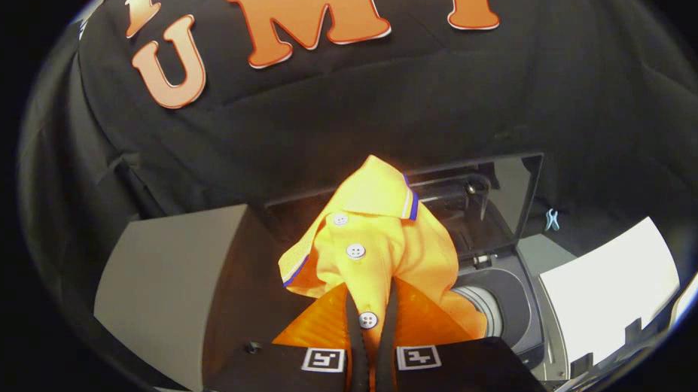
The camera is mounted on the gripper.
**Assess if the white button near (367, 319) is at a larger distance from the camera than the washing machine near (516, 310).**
no

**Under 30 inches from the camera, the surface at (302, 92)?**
yes

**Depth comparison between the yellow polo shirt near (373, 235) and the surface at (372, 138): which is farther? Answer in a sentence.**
It's the surface at (372, 138).

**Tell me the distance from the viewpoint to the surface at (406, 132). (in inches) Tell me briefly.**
Roughly 26.1 inches from the viewpoint.

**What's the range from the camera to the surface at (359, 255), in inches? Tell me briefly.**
5.3 inches or so.

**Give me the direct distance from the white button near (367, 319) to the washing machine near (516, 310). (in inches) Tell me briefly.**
Around 14.5 inches.

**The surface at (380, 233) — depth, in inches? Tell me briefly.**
5.7 inches, roughly.

